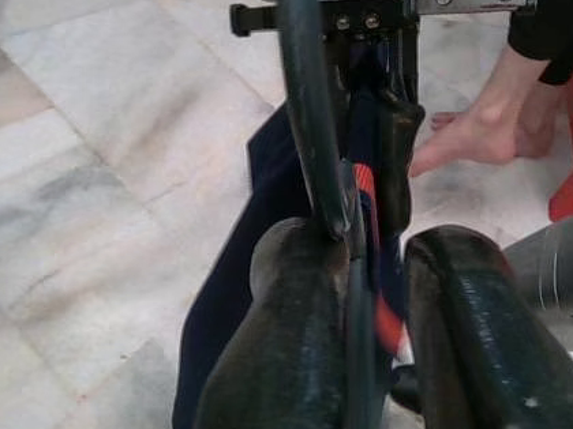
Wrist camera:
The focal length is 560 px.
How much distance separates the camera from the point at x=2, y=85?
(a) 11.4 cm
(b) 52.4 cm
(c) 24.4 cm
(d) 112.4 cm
d

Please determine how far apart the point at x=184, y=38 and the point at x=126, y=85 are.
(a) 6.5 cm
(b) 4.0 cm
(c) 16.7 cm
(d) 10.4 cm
c

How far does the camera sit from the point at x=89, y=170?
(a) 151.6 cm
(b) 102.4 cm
b

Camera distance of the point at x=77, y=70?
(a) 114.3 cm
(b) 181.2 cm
a

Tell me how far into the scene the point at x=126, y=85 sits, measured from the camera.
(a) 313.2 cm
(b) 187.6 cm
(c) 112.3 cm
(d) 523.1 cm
c

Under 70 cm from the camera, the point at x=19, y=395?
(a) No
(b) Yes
a

